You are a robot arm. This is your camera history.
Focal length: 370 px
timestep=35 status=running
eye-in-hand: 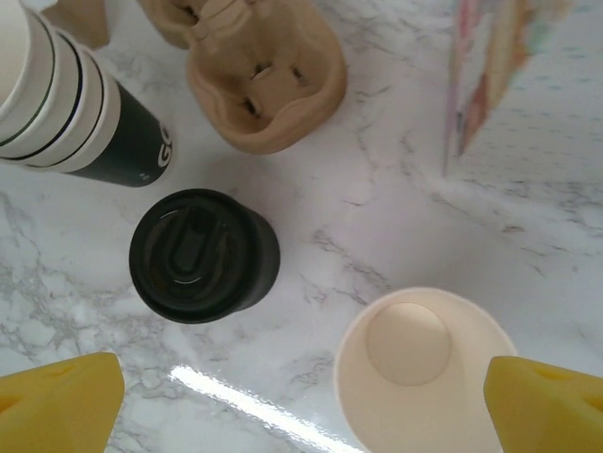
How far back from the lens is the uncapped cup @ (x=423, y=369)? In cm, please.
Approximately 27.4 centimeters.
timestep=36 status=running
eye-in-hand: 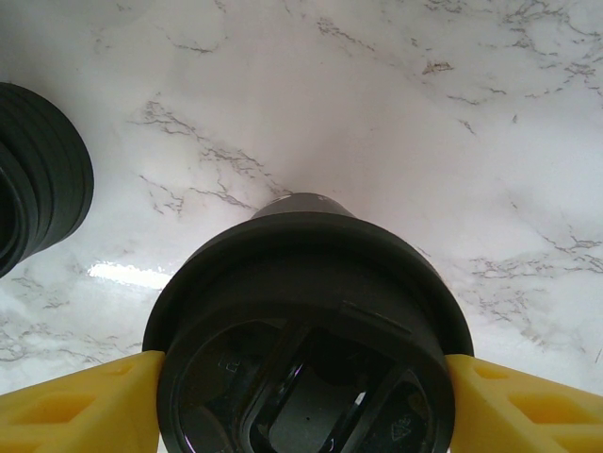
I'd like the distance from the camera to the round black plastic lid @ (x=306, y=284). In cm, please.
Estimated at 7.6 centimeters.
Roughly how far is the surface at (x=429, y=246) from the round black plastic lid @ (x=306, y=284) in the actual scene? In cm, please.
~15.1 centimeters
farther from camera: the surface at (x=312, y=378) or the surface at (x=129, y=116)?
The surface at (x=129, y=116), by depth.
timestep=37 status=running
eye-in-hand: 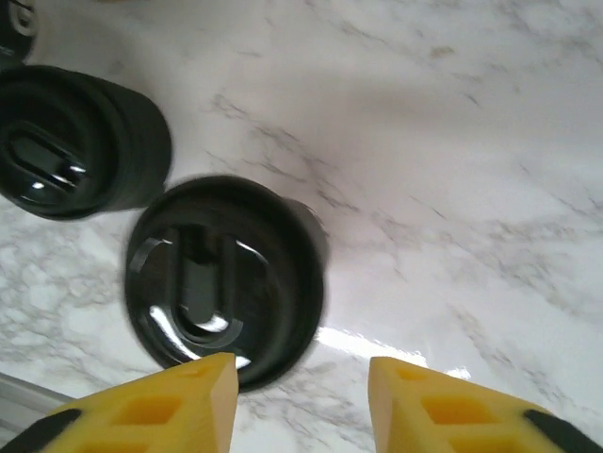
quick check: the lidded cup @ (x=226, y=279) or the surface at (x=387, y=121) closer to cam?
The lidded cup @ (x=226, y=279) is closer to the camera.
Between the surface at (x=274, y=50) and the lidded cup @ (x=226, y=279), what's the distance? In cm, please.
Straight line: 17.3 centimeters.
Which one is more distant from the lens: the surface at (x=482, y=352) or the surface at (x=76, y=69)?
That's the surface at (x=76, y=69).
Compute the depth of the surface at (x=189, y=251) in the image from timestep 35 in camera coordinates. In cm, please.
Depth: 23.4 centimeters.
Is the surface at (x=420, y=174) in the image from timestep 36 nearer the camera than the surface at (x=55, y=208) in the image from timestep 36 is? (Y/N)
N
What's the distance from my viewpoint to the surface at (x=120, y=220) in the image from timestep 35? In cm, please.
Its depth is about 34.1 centimeters.
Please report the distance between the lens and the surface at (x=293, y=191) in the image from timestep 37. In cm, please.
Approximately 25.0 centimeters.
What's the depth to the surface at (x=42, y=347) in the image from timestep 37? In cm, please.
Depth: 31.7 centimeters.
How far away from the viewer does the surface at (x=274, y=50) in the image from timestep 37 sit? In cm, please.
Somewhere near 24.1 centimeters.
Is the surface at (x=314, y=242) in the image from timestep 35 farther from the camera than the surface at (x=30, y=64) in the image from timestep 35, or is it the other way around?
The surface at (x=314, y=242) in the image from timestep 35, by depth.
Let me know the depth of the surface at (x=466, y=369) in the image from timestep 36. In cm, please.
8.1 centimeters from the camera.
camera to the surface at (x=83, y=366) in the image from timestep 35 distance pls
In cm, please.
The depth is 8.1 centimeters.
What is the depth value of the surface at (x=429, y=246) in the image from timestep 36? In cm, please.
The camera is 20.9 centimeters from the surface at (x=429, y=246) in the image from timestep 36.
